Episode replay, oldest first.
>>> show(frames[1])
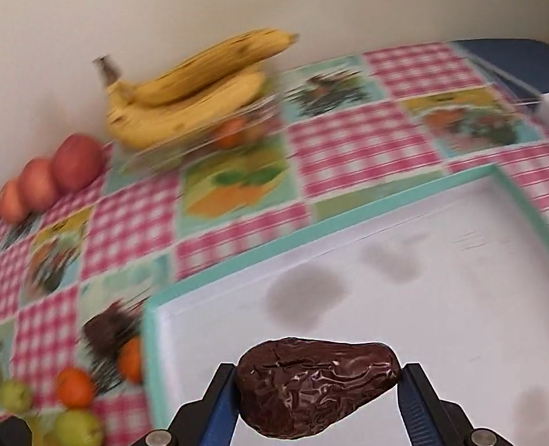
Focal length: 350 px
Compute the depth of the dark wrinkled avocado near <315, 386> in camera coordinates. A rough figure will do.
I'd say 4 inches.
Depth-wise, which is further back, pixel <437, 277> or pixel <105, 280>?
That's pixel <105, 280>.
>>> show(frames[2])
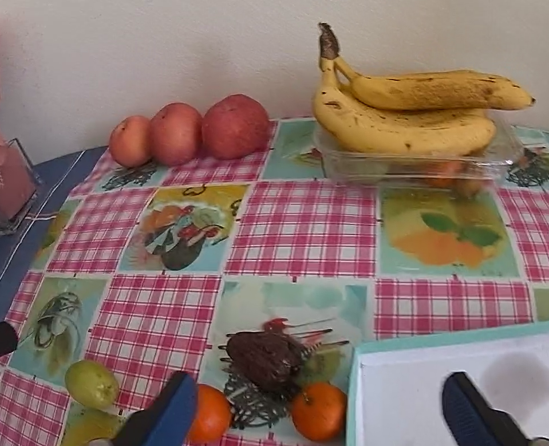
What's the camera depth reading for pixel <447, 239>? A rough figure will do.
Approximately 10 inches.
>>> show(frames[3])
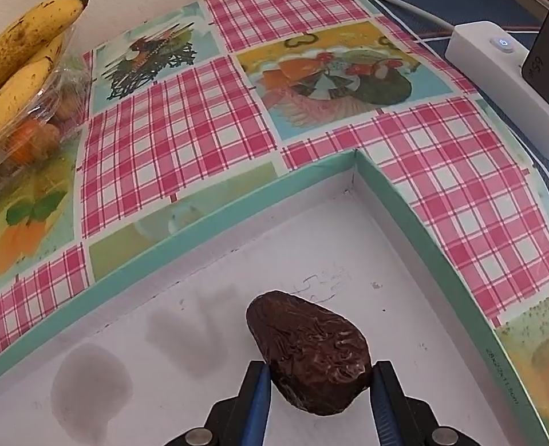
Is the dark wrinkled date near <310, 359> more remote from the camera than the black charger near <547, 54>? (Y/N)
N.
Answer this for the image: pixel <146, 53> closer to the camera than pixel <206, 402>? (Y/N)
N.
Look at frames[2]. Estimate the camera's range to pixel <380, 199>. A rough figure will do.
Its depth is about 12 inches.
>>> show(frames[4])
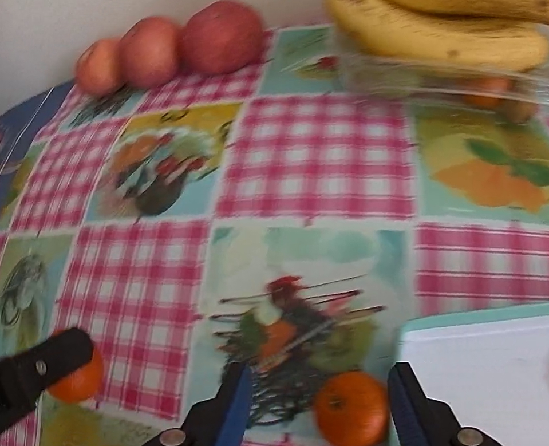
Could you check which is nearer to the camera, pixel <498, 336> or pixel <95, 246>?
Pixel <498, 336> is nearer.
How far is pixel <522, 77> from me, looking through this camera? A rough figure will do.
About 7 inches.
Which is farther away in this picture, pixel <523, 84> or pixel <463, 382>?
I'd go with pixel <523, 84>.
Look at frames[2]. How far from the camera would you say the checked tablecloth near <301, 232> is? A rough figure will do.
I'd estimate 12 inches.
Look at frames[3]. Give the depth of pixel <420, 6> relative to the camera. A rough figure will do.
Roughly 10 inches.
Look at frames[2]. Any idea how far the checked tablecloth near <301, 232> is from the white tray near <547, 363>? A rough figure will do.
roughly 9 inches
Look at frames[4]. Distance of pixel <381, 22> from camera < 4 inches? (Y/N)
N.
